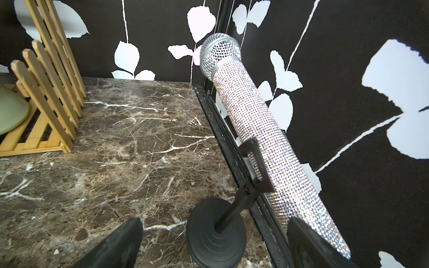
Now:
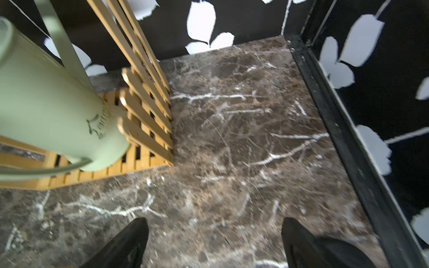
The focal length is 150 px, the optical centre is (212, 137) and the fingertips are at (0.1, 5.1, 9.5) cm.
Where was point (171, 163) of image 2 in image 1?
[68, 149]
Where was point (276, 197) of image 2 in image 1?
[172, 175]
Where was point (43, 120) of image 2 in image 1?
out of view
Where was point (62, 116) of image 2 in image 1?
out of view
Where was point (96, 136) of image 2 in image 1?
out of view
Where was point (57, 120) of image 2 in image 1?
out of view
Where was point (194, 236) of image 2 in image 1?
[77, 214]
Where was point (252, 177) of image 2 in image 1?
[154, 162]
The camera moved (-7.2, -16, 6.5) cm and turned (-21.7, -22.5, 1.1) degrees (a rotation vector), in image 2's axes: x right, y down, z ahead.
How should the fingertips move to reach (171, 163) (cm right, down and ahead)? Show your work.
In image 1: (68, 149)
Lens distortion: small
Without the rotation = (68, 149) rotated by (21.7, 22.5, -1.1) degrees = (151, 96)
Disparity in y = 96 - 163 = -67 px
Pixels from centre = 96 - 137 = -41 px
Depth = (focal length * move down - pixels from centre * move ahead) / disparity = (150 * (-16) - (-41) * 6.5) / (-67) = (-2400 - (-266.5)) / (-67) = -2133.5 / (-67) = 31.8 cm
Right of the camera ≈ -8.6 cm
Down from the camera ≈ 5.1 cm
From the fingertips = (right, down, depth) - fingertips = (-8.6, 5.1, 31.8) - (0.1, 5.1, 9.5) = (-8.7, 0.0, 22.3) cm
Between the fingers? no
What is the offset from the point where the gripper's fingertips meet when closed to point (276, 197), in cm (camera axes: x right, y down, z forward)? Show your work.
In image 1: (172, 175)
Lens distortion: small
Without the rotation = (172, 175) rotated by (21.7, 22.5, -1.1) degrees = (233, 117)
Disparity in y = 117 - 197 = -80 px
Pixels from centre = 117 - 137 = -20 px
Depth = (focal length * move down - pixels from centre * move ahead) / disparity = (150 * (-16) - (-20) * 6.5) / (-80) = (-2400 - (-130)) / (-80) = -2270 / (-80) = 28.4 cm
Right of the camera ≈ 12.1 cm
Down from the camera ≈ 10.6 cm
From the fingertips = (right, down, depth) - fingertips = (12.1, 10.6, 28.4) - (0.1, 5.1, 9.5) = (12.0, 5.5, 18.9) cm
Between the fingers? no
